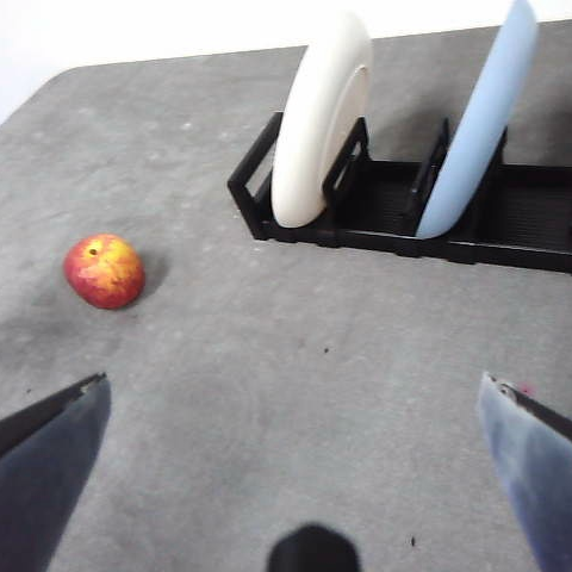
On which side, left or right, of the fingers is the apple at (103, 268)?
Answer:
left
Given the gripper's current pointing direction, how far ahead of the fingertips is the apple at (103, 268), in inches?
Answer:
14.9
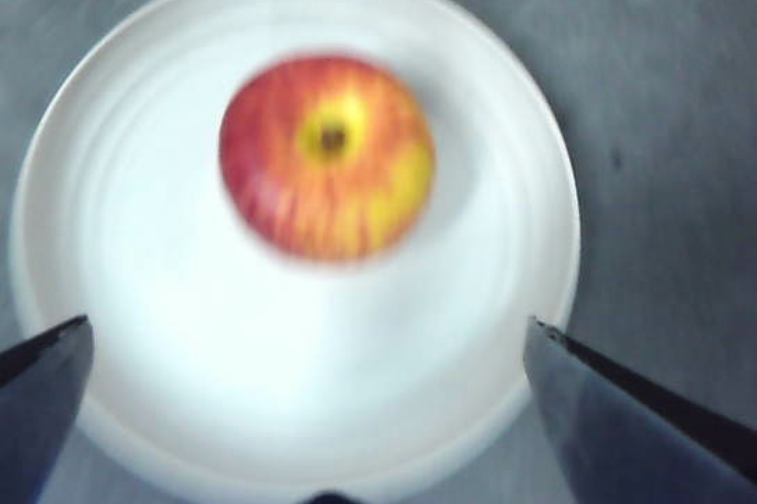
On which side, left or right, of the fingers is the plate at (260, 380)?
Answer:
left
Given the gripper's current pointing direction, how far ahead of the fingertips is the apple at (329, 155), in inches?
Answer:
2.5
